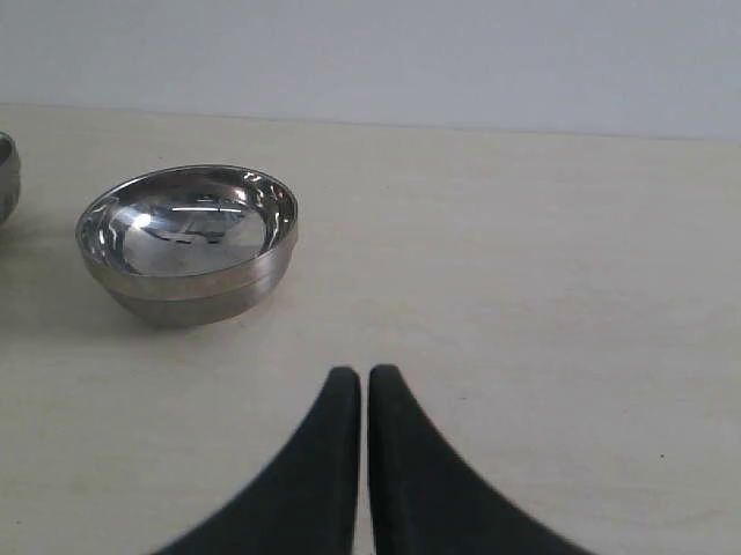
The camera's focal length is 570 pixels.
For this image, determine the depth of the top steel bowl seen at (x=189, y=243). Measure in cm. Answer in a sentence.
The estimated depth of the top steel bowl seen at (x=189, y=243) from the camera is 43.3 cm.
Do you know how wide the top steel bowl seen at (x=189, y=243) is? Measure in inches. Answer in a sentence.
The span of the top steel bowl seen at (x=189, y=243) from edge to edge is 4.8 in.
